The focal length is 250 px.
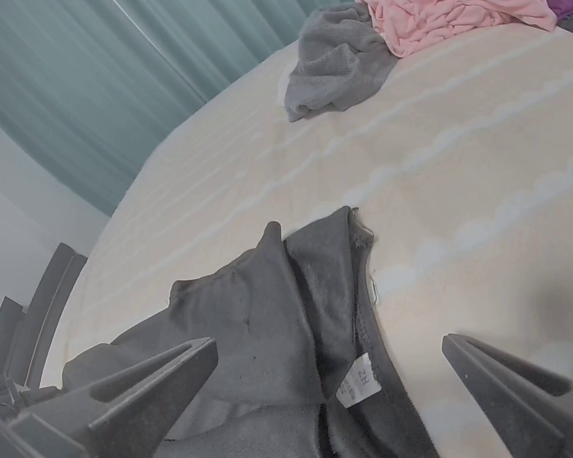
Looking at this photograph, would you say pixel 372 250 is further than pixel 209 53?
No

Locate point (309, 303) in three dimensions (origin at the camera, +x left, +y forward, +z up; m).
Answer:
(-0.014, 0.152, -0.046)

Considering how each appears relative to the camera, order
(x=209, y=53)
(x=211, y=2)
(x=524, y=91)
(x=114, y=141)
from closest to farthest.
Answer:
(x=524, y=91) → (x=211, y=2) → (x=209, y=53) → (x=114, y=141)

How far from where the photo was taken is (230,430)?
0.421ft

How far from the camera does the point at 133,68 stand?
1.309 metres

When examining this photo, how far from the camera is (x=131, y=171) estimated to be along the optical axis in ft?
6.426

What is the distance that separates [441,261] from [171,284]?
28.2 centimetres

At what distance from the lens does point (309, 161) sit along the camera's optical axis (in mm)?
250

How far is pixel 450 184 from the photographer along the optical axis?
136 mm

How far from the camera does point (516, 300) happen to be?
0.083m

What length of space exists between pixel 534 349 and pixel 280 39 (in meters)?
1.596

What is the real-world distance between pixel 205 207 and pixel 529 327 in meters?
0.358

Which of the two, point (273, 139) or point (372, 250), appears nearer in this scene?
point (372, 250)

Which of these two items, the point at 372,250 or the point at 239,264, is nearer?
the point at 372,250

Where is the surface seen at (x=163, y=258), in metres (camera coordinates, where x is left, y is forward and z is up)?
(0.178, 0.344, -0.043)

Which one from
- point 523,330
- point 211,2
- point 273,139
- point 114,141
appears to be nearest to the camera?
point 523,330

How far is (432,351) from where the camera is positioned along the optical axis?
9.9 cm

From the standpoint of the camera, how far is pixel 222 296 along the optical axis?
0.687 feet

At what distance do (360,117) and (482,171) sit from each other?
0.150 m

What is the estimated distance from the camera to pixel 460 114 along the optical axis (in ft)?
0.525

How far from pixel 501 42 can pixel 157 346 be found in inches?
19.67

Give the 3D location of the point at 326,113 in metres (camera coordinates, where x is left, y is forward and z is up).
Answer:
(-0.048, 0.290, 0.145)

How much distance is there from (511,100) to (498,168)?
0.263 ft
